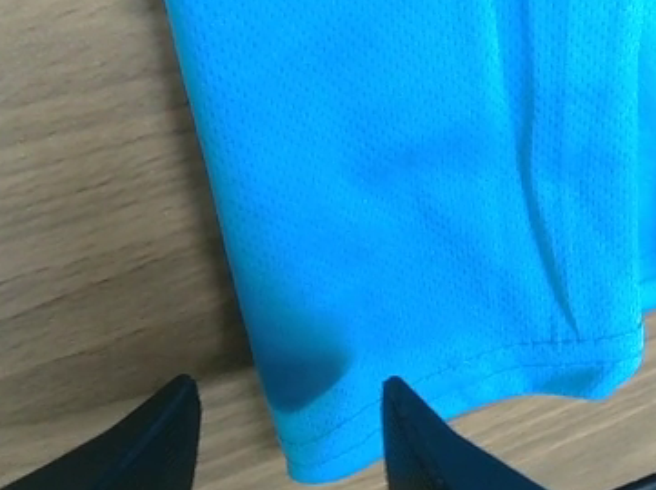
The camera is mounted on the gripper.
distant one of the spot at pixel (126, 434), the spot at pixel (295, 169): The spot at pixel (295, 169)
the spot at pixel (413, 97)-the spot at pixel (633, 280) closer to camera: The spot at pixel (413, 97)
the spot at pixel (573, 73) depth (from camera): 14.1cm
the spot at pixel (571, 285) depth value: 15.8cm
